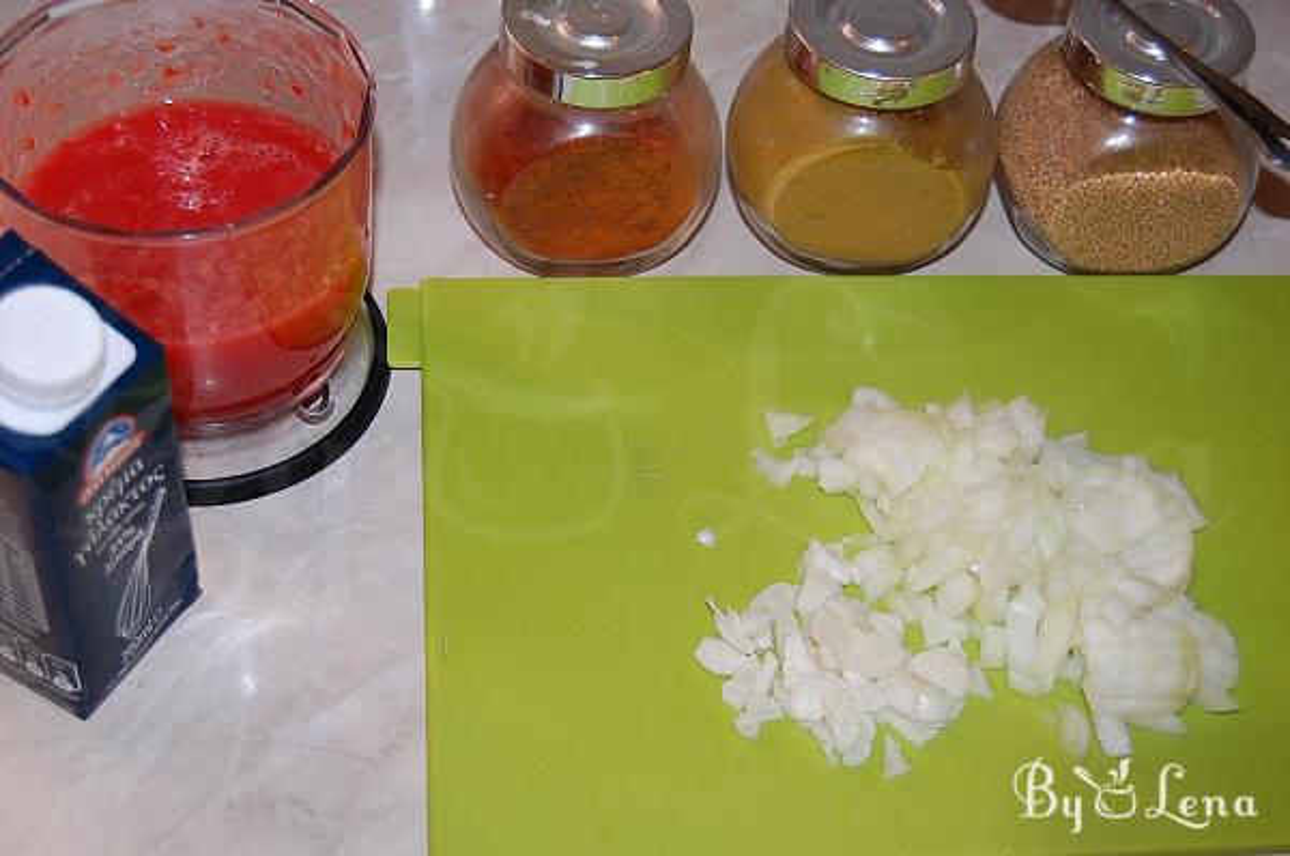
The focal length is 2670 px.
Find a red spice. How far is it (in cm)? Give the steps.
Position in the image: (583, 179)
Edge pixels: (474, 162), (697, 196)
Span in the image = √((697 − 474)² + (196 − 162)²) = 226 px
Actual span ≈ 6.7 cm
Depth = focal length × actual span / span in the image = 2670 × 6.7 / 226 = 79.2 cm
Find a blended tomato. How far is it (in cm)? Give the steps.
Position in the image: (218, 274)
Edge pixels: (102, 123), (330, 368)
Span in the image = √((330 − 102)² + (368 − 123)²) = 335 px
Actual span ≈ 9.2 cm
Depth = focal length × actual span / span in the image = 2670 × 9.2 / 335 = 73.3 cm
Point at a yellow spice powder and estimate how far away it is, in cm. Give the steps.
Position in the image: (867, 205)
Edge pixels: (766, 201), (964, 207)
Span in the image = √((964 − 766)² + (207 − 201)²) = 198 px
Actual span ≈ 6.0 cm
Depth = focal length × actual span / span in the image = 2670 × 6.0 / 198 = 80.9 cm
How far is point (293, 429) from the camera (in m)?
0.78
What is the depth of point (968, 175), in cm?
80.6
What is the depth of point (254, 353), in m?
0.72
